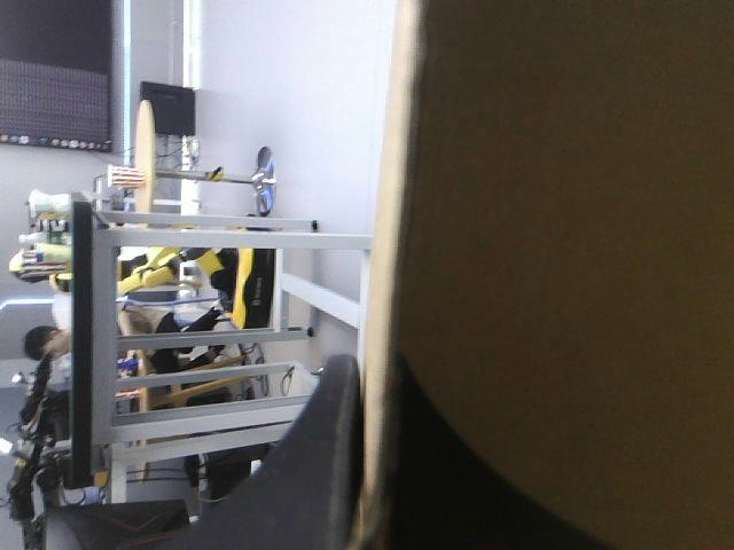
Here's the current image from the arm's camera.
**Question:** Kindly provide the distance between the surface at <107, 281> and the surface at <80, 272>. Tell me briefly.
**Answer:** Straight-line distance, the surface at <107, 281> to the surface at <80, 272>: 0.14m.

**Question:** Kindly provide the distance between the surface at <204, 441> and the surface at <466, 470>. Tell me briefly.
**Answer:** Straight-line distance, the surface at <204, 441> to the surface at <466, 470>: 2.64m.

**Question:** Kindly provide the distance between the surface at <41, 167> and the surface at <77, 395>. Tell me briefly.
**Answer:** Straight-line distance, the surface at <41, 167> to the surface at <77, 395>: 3.89m.

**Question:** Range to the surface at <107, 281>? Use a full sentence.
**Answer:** The distance between the lens and the surface at <107, 281> is 2.23m.

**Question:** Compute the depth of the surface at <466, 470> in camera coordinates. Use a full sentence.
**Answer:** By my estimate, the surface at <466, 470> is 0.07m from the camera.

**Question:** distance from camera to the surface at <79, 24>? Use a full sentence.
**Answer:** Looking through the camera, the surface at <79, 24> is about 5.29m away.

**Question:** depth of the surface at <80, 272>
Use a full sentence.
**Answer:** The distance between the lens and the surface at <80, 272> is 2.11m.

